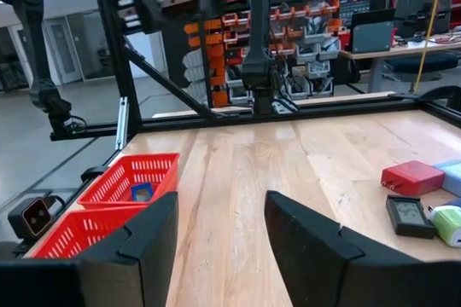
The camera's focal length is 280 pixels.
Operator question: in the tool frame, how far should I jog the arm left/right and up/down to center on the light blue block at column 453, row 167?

right 0.339 m / down 0.091 m

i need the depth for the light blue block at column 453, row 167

0.371 m

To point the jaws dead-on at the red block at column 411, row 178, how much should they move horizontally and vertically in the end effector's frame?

right 0.278 m / down 0.102 m

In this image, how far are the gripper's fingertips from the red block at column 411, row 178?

0.378 m

